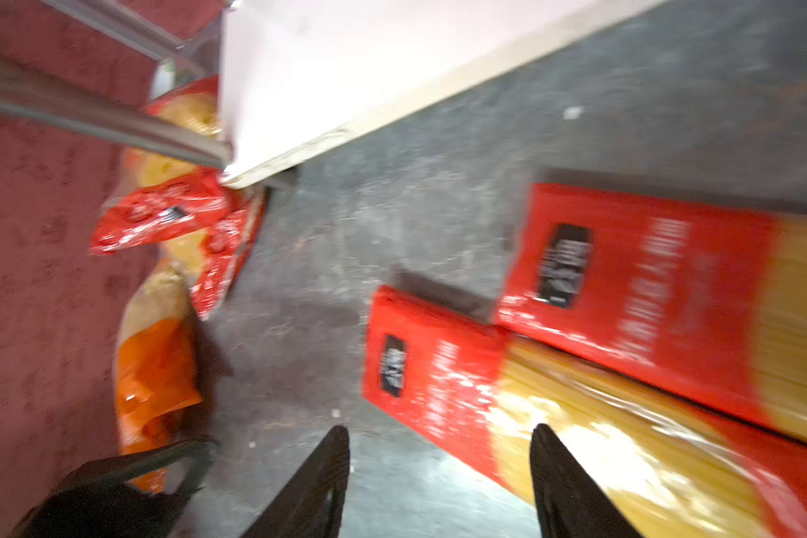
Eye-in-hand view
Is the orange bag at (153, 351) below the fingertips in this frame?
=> no
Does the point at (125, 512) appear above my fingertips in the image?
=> no
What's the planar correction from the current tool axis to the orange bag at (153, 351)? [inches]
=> left by 13.0 in, down by 6.3 in
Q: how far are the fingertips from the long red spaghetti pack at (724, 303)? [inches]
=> approximately 5.1 in
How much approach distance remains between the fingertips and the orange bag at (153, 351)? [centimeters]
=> approximately 22.9 cm
